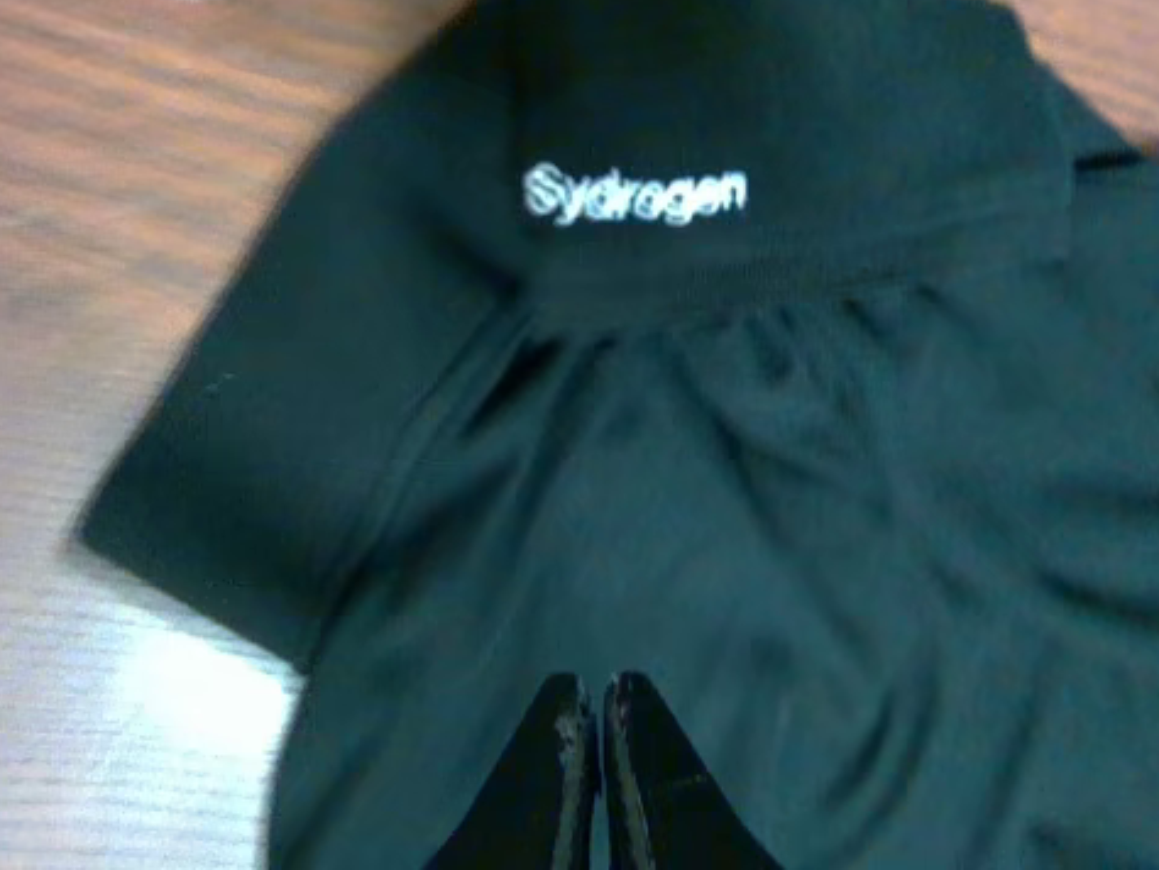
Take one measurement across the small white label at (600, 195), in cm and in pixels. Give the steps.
Actual size ≈ 5.1 cm
Opposite edges: (523, 192), (743, 203)
Apparent size = √((743 − 523)² + (203 − 192)²) = 220 px
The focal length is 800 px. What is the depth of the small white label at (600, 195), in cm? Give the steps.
Distance = focal length × actual size ÷ apparent size = 800 × 5.1 ÷ 220 = 18.5 cm
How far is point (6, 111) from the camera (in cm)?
18.6
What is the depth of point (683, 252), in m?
0.184
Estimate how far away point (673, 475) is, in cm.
22.7
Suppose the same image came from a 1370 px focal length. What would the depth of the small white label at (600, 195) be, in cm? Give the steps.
Distance = focal length × actual size ÷ apparent size = 1370 × 5.1 ÷ 220 = 31.8 cm
